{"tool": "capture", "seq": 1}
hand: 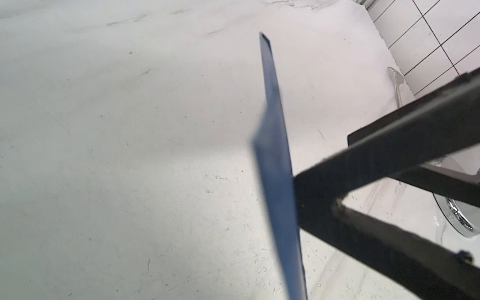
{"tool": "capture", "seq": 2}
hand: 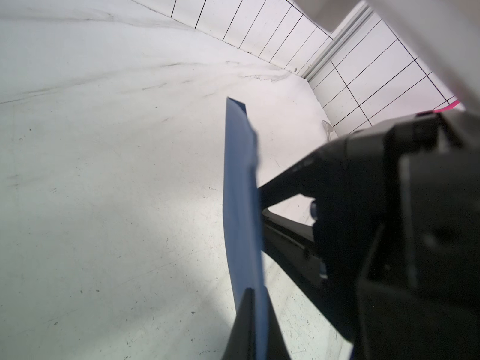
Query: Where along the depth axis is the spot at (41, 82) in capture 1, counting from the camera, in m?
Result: About 0.243m
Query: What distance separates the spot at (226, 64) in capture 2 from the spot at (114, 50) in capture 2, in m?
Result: About 0.234m
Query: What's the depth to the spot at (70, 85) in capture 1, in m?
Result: About 0.253m
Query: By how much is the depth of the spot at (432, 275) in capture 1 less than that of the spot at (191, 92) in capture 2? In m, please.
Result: 0.288m
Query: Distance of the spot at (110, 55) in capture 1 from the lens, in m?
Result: About 0.283m
